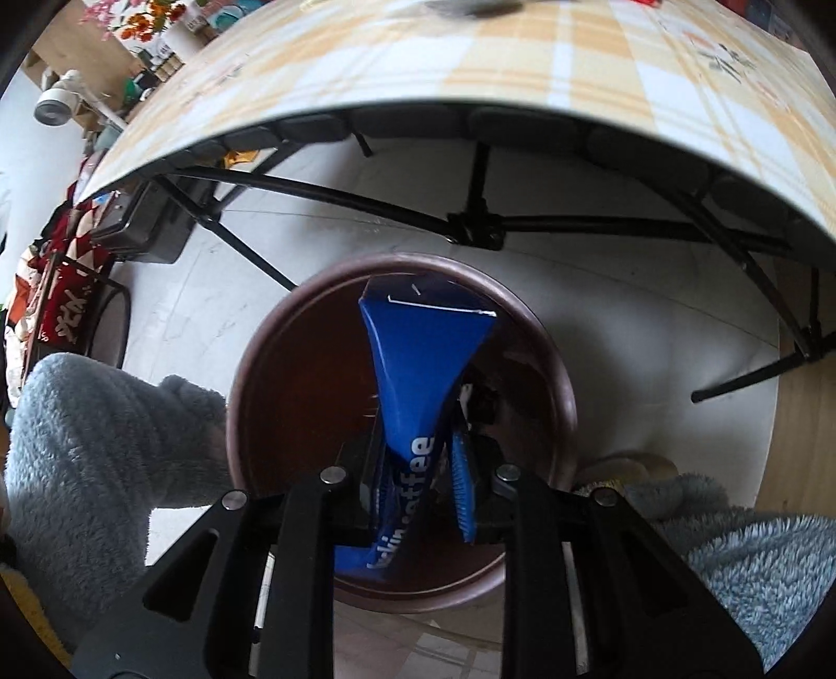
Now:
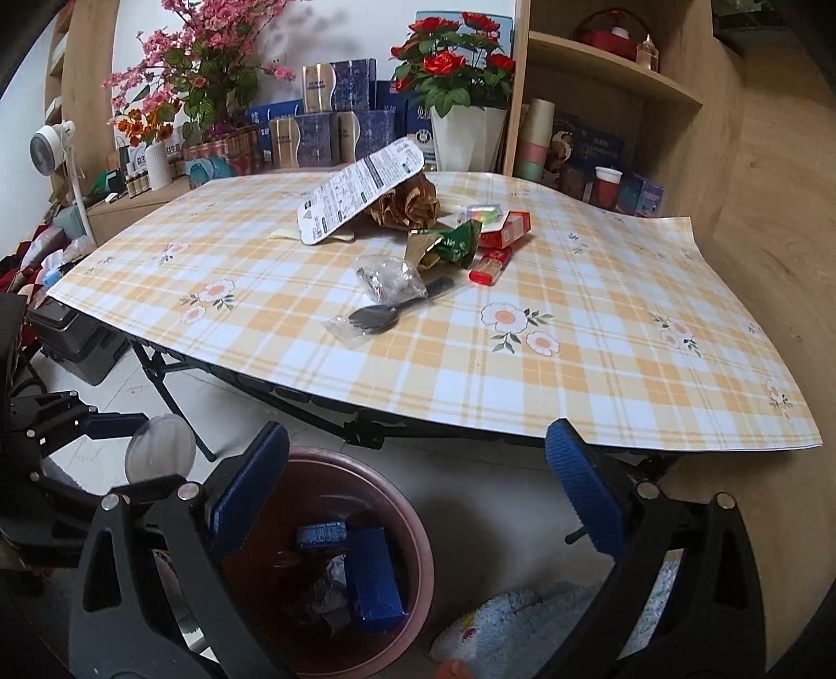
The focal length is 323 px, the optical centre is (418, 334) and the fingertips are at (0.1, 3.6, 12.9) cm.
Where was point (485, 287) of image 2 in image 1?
[647, 6]
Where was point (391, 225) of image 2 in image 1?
out of view
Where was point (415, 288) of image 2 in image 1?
out of view
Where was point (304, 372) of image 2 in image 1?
[336, 82]
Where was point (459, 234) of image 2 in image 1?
out of view
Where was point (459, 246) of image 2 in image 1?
out of view
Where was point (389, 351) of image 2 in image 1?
[519, 31]
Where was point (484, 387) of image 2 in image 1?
[733, 114]
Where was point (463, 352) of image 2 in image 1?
[664, 54]
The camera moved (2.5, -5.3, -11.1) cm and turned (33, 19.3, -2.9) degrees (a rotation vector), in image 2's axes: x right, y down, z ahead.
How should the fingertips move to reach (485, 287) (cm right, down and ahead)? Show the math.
Match in image 1: (647, 6)
Lens distortion: too large to triangulate
Depth ≈ 28.8 cm
Right of the camera ≈ 6.1 cm
Down from the camera ≈ -4.3 cm
From the fingertips = (right, down, depth) - fingertips = (6.1, -4.3, 28.8) - (0.1, 3.6, 12.9) = (6.0, -7.9, 15.9) cm
Between the fingers? no
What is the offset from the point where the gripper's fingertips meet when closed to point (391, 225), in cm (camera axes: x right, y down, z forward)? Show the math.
Match in image 1: out of view, so can't triangulate
Depth ≈ 33.3 cm
Right of the camera ≈ -3.0 cm
Down from the camera ≈ -11.8 cm
From the fingertips = (right, down, depth) - fingertips = (-3.0, -11.8, 33.3) - (0.1, 3.6, 12.9) = (-3.1, -15.4, 20.4) cm
Between the fingers? no
